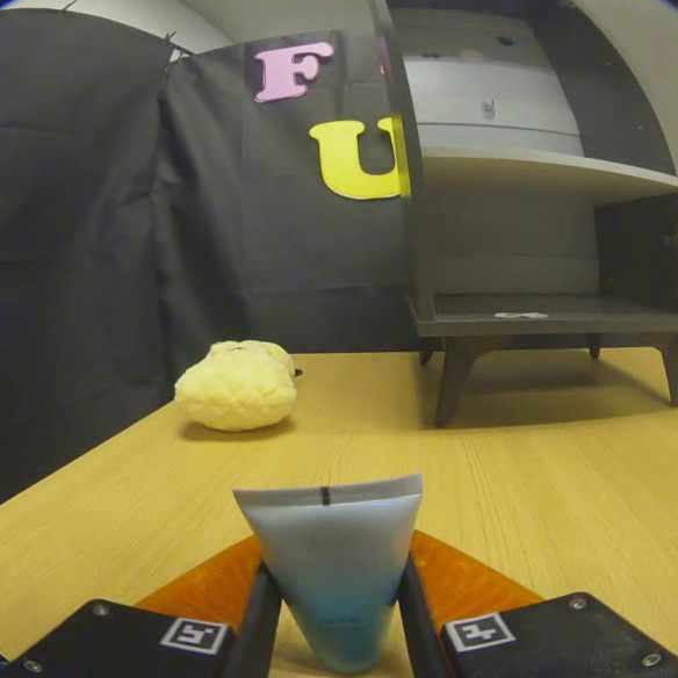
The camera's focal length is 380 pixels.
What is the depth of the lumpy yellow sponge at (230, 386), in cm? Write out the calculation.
Physical size ≈ 12.9 cm
Endpoints: (175, 386), (296, 386)
Size in pixels = 296 − 175 = 121 px
Distance = focal length × physical size / size in pixels = 380 × 12.9 / 121 = 40.5 cm
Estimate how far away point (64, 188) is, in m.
0.578
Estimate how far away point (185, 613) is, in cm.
7.6
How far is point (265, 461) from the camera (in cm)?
32.8
